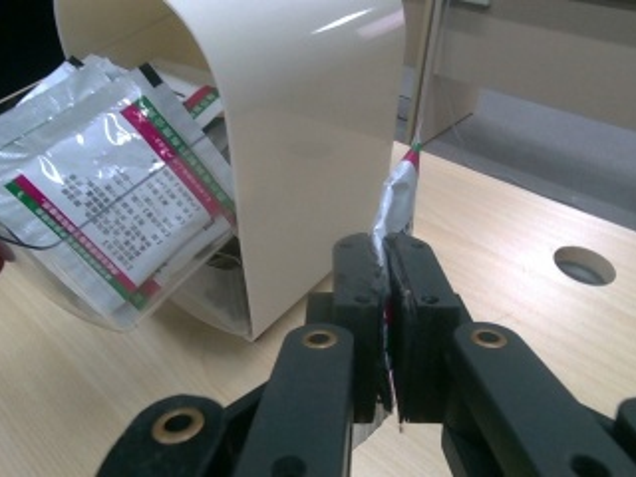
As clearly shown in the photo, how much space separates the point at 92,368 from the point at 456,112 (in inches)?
74.69

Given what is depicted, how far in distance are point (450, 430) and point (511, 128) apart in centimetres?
213.1

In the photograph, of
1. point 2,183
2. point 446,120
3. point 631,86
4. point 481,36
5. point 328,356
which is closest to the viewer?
point 328,356

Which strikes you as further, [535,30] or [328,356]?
[535,30]

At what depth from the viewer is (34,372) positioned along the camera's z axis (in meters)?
0.278

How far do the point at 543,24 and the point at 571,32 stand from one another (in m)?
0.084

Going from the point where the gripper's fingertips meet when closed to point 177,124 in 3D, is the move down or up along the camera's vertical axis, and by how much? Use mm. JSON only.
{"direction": "up", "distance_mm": 54}

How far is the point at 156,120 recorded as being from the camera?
17.8 centimetres

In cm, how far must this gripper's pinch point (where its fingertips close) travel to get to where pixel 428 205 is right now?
32.4

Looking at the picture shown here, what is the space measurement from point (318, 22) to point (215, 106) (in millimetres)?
67

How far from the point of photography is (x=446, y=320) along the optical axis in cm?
7.5

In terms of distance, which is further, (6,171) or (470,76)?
(470,76)

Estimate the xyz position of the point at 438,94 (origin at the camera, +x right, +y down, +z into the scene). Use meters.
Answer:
(0.485, -0.580, 1.713)

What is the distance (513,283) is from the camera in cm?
34.0

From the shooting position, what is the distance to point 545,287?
0.336 meters

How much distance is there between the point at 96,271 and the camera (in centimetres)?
17.0

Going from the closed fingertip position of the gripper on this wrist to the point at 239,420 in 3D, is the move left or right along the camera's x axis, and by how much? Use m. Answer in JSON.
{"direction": "left", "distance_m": 0.025}

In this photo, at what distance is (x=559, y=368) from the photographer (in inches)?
10.98

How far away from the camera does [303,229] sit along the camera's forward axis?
265 mm

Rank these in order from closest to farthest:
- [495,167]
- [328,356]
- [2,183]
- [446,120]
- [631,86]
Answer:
[328,356], [2,183], [631,86], [495,167], [446,120]

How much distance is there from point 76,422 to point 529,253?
0.354m

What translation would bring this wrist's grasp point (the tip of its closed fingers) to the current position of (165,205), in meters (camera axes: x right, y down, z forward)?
(-0.077, -0.020, 0.070)

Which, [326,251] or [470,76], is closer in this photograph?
[326,251]

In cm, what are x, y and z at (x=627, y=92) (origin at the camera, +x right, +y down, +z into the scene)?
(91.6, -43.3, 123.0)

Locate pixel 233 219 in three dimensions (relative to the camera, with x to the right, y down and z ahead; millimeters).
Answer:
(-41, -9, 213)

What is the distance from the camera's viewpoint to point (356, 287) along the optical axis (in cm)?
8.4
